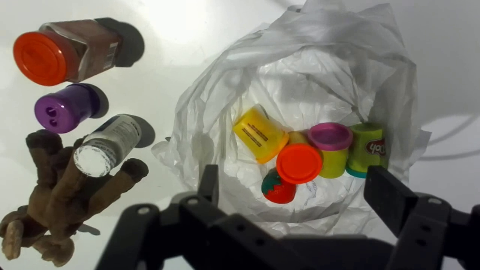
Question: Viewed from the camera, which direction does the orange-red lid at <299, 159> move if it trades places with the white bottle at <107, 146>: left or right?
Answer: left

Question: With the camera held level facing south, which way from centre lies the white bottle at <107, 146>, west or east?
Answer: east

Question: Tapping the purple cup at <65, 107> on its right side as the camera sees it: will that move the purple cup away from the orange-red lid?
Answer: yes

